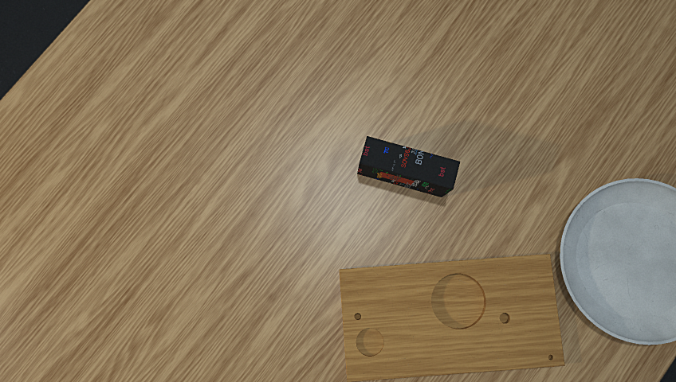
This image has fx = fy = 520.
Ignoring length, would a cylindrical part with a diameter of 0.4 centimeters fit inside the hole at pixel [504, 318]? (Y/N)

Y

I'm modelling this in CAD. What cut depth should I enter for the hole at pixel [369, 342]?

0.4 centimeters

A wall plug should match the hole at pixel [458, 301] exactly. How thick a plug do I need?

4.7 centimeters

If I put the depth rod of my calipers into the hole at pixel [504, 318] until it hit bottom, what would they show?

0.6 centimeters

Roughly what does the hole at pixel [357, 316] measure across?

0.6 centimeters

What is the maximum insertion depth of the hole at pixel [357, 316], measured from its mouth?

0.7 centimeters

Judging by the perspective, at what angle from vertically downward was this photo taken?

8 deg

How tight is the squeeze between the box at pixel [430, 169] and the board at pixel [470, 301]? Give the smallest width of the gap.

5.7 centimeters

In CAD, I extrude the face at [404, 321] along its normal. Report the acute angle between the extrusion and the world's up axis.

0 deg

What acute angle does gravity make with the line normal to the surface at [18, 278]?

0 deg

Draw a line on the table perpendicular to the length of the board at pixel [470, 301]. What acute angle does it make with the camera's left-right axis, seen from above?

87 deg

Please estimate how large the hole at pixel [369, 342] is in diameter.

2.3 centimeters

